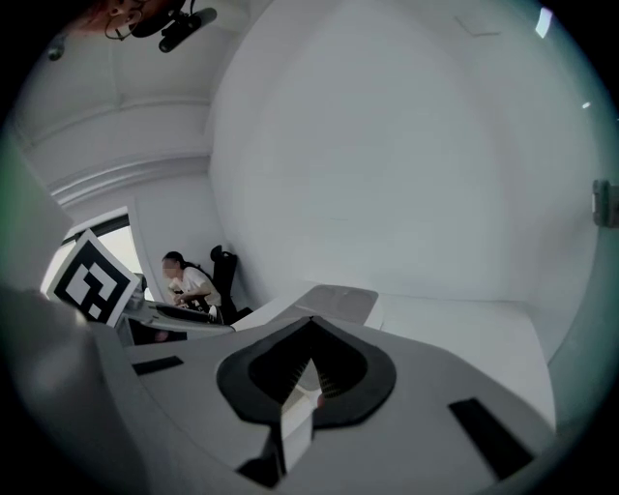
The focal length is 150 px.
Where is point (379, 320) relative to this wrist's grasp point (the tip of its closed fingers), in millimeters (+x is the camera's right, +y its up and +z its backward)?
(163, -119, -192)

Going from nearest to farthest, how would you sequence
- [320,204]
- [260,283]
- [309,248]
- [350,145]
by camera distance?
[350,145]
[320,204]
[309,248]
[260,283]

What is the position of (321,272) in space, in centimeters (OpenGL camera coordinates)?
(4.1, -11.0, -61.1)

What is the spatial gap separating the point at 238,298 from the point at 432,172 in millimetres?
2121

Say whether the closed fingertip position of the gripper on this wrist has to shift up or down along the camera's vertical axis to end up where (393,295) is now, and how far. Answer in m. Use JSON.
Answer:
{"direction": "down", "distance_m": 0.099}

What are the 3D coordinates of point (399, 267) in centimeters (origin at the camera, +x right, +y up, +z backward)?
(25.1, -6.0, -37.8)

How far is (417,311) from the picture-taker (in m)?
0.31

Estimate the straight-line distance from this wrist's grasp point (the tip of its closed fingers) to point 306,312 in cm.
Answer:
23.0

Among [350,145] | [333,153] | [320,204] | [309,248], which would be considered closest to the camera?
[350,145]

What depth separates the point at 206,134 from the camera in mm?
1223

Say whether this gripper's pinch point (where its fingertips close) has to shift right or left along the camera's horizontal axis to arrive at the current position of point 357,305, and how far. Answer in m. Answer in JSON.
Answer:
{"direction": "right", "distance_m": 0.104}

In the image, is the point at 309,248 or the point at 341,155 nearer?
the point at 341,155

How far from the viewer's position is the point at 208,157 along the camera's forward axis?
1267 millimetres

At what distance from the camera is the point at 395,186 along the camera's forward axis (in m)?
0.32

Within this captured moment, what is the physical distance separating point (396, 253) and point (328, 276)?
291 millimetres

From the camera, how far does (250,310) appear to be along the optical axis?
1810 mm

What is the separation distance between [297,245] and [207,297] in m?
1.00

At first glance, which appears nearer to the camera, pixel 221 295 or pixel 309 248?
pixel 309 248

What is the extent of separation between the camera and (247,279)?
4.729ft

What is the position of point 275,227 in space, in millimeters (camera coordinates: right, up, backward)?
(-193, 98, -749)

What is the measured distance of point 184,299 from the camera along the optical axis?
88.5 centimetres

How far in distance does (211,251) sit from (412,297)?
177.7 centimetres

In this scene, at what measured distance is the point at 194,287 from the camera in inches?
38.41

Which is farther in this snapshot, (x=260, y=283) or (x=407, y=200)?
(x=260, y=283)

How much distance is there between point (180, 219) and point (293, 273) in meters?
1.57

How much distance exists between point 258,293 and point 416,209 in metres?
1.36

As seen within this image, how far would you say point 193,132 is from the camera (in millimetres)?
1258
